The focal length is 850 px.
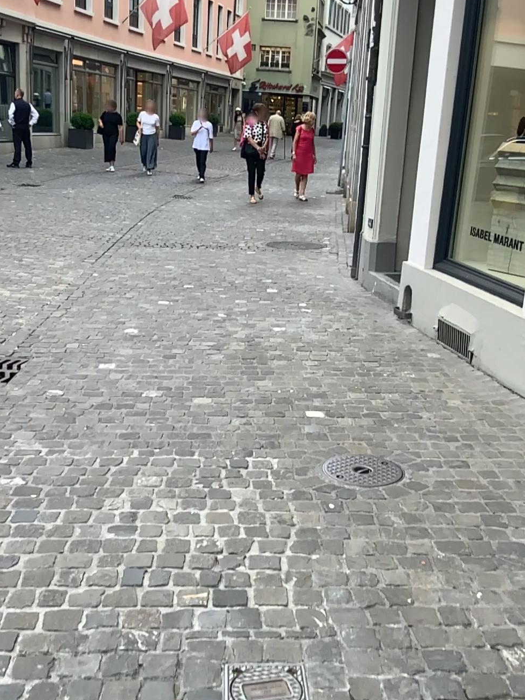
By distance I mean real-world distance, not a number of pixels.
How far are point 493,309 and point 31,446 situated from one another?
103 inches

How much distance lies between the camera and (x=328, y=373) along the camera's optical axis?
15.8 ft

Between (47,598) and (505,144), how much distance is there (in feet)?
11.8

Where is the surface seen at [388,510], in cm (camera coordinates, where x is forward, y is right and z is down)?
(312, 46, 59)

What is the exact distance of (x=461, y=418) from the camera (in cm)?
417

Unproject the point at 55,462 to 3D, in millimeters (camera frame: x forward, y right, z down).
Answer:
(3458, -836, 454)

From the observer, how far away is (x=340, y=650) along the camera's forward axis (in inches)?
88.7

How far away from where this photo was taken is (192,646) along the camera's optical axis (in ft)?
7.39

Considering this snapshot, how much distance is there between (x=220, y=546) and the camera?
9.20 ft

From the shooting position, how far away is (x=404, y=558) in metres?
2.76

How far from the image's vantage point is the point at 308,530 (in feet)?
9.64

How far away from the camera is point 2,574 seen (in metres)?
2.58

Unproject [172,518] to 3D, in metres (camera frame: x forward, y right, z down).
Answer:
(3.00, -0.32, 0.59)

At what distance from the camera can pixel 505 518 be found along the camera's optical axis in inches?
121

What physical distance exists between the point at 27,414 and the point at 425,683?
8.12 ft
